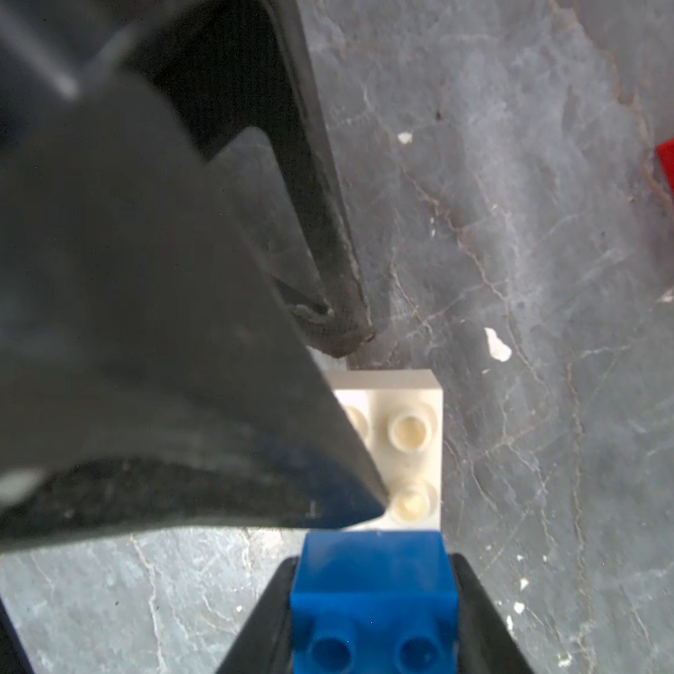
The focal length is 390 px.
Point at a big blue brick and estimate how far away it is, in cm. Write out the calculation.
Pixel: (376, 585)
Endpoints: (292, 617), (456, 617)
Span in pixels = 456 - 292 = 164 px
Actual span ≈ 3.1 cm
Distance from the camera = focal length * actual span / span in pixels = 390 * 3.1 / 164 = 7.4 cm
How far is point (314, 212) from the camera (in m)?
0.089
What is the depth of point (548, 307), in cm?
12.2
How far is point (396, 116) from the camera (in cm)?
11.3
